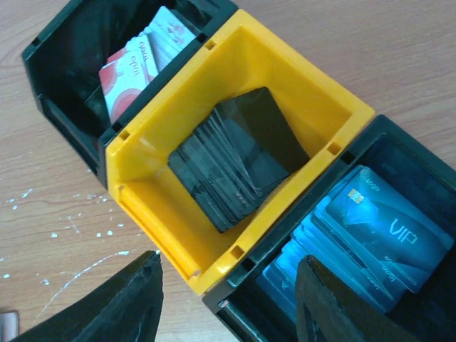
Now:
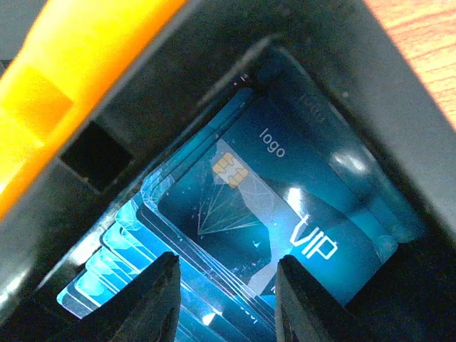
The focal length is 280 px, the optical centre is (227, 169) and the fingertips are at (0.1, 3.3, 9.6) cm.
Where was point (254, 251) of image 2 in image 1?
[372, 235]
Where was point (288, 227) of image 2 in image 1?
[387, 224]
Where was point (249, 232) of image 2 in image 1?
[367, 225]
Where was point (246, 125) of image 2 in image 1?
[359, 177]
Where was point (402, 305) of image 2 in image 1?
out of view
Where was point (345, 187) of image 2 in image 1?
[414, 206]
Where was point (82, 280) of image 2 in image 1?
[278, 259]
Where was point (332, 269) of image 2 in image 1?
[417, 250]
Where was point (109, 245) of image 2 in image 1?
[295, 237]
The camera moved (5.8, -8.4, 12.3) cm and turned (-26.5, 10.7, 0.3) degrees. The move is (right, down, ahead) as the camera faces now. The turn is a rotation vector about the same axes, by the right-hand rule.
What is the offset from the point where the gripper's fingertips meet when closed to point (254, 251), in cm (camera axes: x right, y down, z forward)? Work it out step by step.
Match in image 1: (372, 235)
Lens distortion: small
With the camera's turn undone = (372, 235) rotated by (26.5, -10.7, -0.3) degrees = (310, 102)
Shift in y = 102 − 251 = -149 px
Pixels from centre = 102 − 169 = -67 px
Depth = (focal length × move down − pixels from centre × move ahead) / shift = (280 × (-8.4) − (-67) × 12.3) / (-149) = (-2352 − (-824.1)) / (-149) = -1527.9 / (-149) = 10.3 cm
Right of the camera = (x − centre x) × depth / focal length = (254 − 227) × 10.3 / 280 = 1.0 cm
Down from the camera = (y − centre y) × depth / focal length = (251 − 169) × 10.3 / 280 = 3.0 cm
Offset = (right, down, depth) − fingertips = (1.0, 3.0, 10.3) − (0.1, 3.3, 9.6) = (0.9, -0.3, 0.7) cm
Between the fingers? maybe
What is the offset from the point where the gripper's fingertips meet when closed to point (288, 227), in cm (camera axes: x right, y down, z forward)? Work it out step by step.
Match in image 1: (387, 224)
Lens distortion: small
With the camera's turn undone = (387, 224) rotated by (26.5, -10.7, -0.3) degrees = (325, 92)
Shift in y = 92 − 227 = -135 px
Pixels from centre = 92 − 169 = -77 px
Depth = (focal length × move down − pixels from centre × move ahead) / shift = (280 × (-8.4) − (-77) × 12.3) / (-135) = (-2352 − (-947.1)) / (-135) = -1404.9 / (-135) = 10.4 cm
Right of the camera = (x − centre x) × depth / focal length = (288 − 227) × 10.4 / 280 = 2.3 cm
Down from the camera = (y − centre y) × depth / focal length = (227 − 169) × 10.4 / 280 = 2.2 cm
Offset = (right, down, depth) − fingertips = (2.3, 2.2, 10.4) − (0.1, 3.3, 9.6) = (2.2, -1.1, 0.8) cm
Between the fingers? maybe
